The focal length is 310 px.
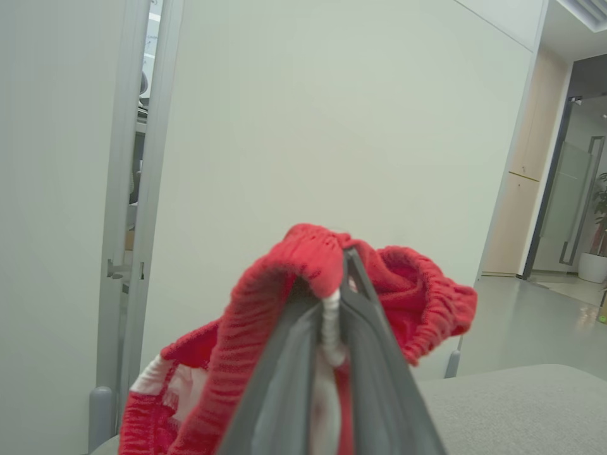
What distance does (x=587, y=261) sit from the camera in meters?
3.641

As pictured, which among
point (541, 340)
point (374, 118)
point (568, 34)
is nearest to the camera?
point (374, 118)

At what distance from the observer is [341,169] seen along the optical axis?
28.92 inches

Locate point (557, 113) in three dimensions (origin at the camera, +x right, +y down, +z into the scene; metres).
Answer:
(2.989, -1.344, 3.407)

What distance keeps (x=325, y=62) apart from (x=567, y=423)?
0.841 meters

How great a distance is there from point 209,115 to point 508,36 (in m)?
0.885

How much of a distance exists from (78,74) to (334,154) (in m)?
0.499

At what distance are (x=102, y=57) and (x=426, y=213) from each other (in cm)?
80.3

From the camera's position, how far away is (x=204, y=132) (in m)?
0.613

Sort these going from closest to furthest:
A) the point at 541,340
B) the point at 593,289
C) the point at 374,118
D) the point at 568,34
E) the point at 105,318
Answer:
the point at 105,318 < the point at 374,118 < the point at 541,340 < the point at 568,34 < the point at 593,289

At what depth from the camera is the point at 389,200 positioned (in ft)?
2.633

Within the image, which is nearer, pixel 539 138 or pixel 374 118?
pixel 374 118

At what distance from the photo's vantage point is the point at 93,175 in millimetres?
564

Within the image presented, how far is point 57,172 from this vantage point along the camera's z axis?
0.542 meters

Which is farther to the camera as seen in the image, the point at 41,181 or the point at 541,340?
the point at 541,340

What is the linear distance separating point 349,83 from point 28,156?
2.053 ft

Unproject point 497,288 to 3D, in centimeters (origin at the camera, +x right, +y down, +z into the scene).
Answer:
(190.4, 60.1, 293.1)

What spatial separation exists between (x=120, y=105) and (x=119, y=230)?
22.5cm

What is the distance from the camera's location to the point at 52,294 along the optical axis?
57.3cm

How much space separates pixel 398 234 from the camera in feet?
2.737

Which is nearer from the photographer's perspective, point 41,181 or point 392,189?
point 41,181

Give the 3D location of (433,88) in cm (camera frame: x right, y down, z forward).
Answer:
(34.0, -36.4, 78.8)

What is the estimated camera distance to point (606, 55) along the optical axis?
3200 millimetres
